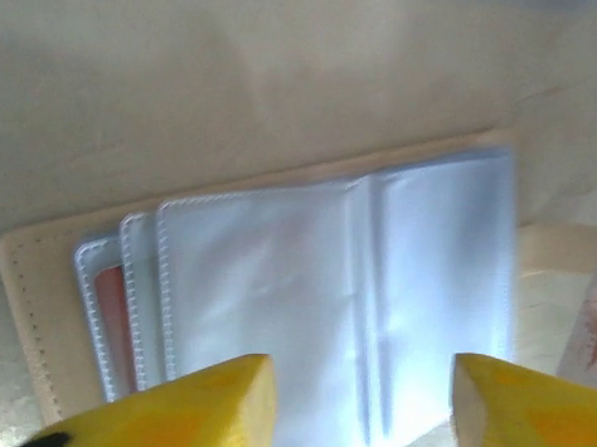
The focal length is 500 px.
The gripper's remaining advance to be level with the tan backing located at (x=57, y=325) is 2.1 cm.
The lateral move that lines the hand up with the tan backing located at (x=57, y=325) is 7.1 cm left.
